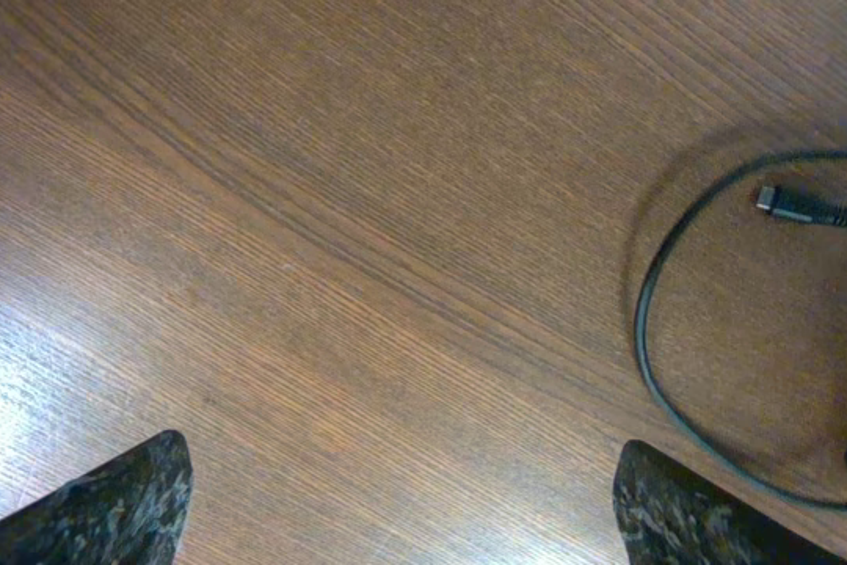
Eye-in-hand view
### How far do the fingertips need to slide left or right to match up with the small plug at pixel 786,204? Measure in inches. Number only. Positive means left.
-7.7

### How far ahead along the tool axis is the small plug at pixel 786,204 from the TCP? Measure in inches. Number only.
7.2

